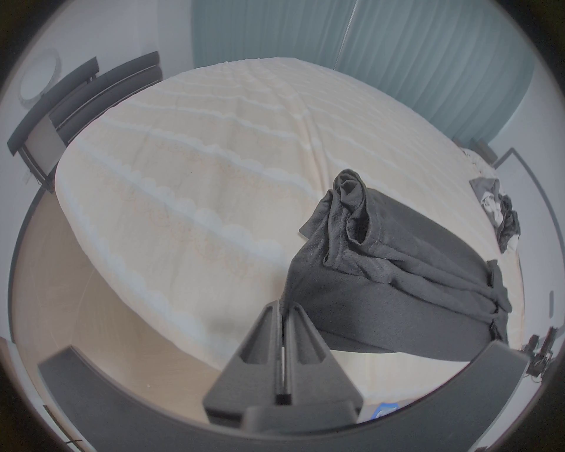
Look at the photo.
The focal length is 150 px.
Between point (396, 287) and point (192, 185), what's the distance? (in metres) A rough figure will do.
Roughly 0.23 m in a straight line.

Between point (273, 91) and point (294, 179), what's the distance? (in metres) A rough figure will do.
Roughly 0.27 m in a straight line.

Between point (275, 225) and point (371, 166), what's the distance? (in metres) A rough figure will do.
Roughly 0.18 m in a straight line.

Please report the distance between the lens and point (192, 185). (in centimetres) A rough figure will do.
Depth: 13 cm.

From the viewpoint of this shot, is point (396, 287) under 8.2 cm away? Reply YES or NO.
NO

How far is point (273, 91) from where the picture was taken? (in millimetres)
263 mm, roughly.

